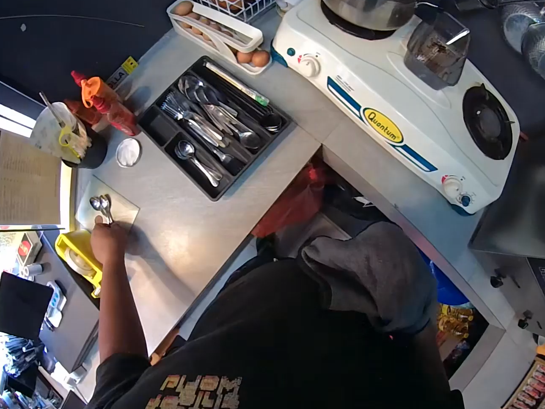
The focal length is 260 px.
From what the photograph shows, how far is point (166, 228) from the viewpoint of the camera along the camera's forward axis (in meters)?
0.601

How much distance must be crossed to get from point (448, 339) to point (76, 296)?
1.813 meters

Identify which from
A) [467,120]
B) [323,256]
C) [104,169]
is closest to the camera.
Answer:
[323,256]

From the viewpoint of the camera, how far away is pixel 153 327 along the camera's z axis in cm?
57.0

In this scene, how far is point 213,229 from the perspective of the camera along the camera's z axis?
0.602m

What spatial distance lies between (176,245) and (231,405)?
49.2 centimetres

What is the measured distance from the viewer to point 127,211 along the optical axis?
59.7 centimetres

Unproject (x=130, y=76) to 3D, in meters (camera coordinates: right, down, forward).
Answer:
(-0.421, -0.376, 0.616)

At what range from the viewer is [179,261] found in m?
0.597

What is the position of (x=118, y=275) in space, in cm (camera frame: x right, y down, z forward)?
(-30.9, 14.0, 44.1)

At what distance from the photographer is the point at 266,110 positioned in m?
0.575

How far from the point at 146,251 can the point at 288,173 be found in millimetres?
407

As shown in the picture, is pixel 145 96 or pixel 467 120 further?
pixel 145 96

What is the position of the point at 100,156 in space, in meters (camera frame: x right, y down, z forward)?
(-0.467, -0.131, 0.587)

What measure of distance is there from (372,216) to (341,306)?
125.4 cm

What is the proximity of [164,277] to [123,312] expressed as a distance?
0.684ft

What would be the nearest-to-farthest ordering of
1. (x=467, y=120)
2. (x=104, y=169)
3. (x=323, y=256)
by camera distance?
1. (x=323, y=256)
2. (x=467, y=120)
3. (x=104, y=169)

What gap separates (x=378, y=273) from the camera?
0.906ft

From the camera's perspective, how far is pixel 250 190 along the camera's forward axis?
60.2 centimetres

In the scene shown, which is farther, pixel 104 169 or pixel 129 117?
pixel 104 169

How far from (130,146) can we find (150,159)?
7.7 cm

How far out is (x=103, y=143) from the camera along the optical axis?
1.942 ft
